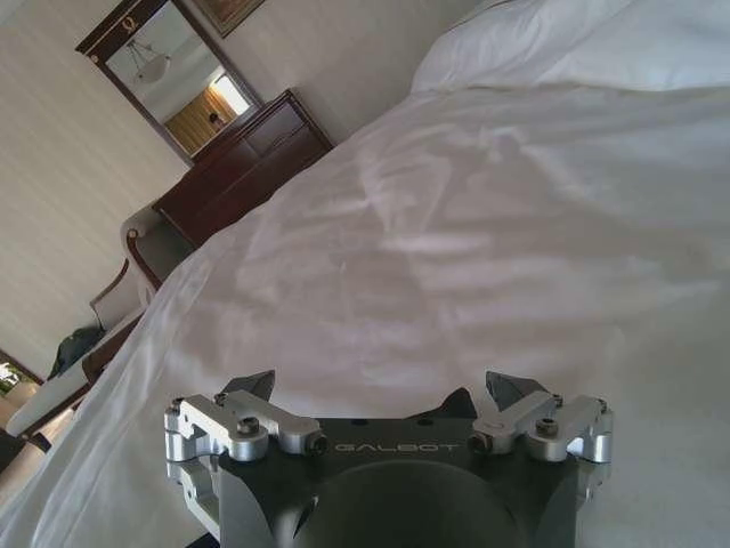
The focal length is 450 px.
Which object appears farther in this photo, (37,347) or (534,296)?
(37,347)

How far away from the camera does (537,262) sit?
0.30 m

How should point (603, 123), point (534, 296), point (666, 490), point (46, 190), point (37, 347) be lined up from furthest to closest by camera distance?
point (37, 347) → point (46, 190) → point (603, 123) → point (534, 296) → point (666, 490)

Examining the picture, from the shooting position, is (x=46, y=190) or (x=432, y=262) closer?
(x=432, y=262)

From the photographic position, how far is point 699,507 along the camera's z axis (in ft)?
0.46

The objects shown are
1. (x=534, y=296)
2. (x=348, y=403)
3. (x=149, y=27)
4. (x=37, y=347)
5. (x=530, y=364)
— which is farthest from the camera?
(x=37, y=347)

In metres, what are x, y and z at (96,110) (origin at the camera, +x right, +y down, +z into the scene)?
(-1.815, -1.158, 3.043)

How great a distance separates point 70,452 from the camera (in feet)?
2.10

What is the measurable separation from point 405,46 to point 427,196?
2.94 m

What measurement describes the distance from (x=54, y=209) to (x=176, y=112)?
1.21 metres

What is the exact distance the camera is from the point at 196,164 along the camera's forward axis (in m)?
2.82

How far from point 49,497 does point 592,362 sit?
0.63 meters

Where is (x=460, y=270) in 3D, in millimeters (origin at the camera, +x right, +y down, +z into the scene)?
(80, -7, 357)

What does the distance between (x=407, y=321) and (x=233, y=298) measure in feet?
1.36

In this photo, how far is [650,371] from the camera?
18.8cm

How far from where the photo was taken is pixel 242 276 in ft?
2.57

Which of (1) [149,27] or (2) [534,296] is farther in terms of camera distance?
(1) [149,27]

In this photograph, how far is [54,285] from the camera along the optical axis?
351.8cm

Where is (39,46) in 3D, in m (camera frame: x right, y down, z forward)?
(-2.082, -1.508, 2.873)

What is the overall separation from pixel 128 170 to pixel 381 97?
6.229 feet

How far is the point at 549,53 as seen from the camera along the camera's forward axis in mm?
574

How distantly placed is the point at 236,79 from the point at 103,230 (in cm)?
153.5

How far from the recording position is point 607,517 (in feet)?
0.52
